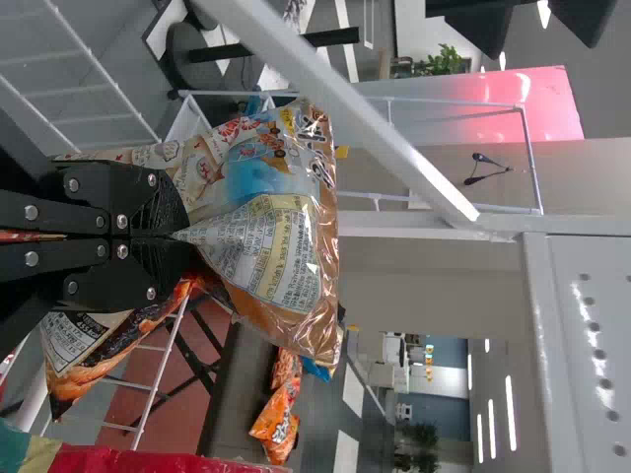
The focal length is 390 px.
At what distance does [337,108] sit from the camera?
0.667ft

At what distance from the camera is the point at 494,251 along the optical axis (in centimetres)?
148.0

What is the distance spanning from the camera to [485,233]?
276 millimetres

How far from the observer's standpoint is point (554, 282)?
244 millimetres

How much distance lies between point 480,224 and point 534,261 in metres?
0.04

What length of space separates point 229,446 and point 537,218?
92.8cm

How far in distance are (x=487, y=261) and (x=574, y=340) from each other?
1.35 metres

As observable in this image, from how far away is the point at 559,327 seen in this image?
22.9 centimetres

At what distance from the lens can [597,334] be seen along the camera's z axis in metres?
0.22

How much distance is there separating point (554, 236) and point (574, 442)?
12.6cm

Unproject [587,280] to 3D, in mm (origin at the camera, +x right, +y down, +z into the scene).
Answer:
(167, 29, 241)

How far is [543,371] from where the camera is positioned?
0.717ft

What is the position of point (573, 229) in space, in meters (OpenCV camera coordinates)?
(0.171, -0.003, 0.260)

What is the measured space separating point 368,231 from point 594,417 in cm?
17.6

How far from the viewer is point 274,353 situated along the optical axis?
47.28 inches

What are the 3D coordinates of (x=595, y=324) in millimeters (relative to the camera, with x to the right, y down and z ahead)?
(162, 53, 226)

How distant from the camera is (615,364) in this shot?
0.700ft
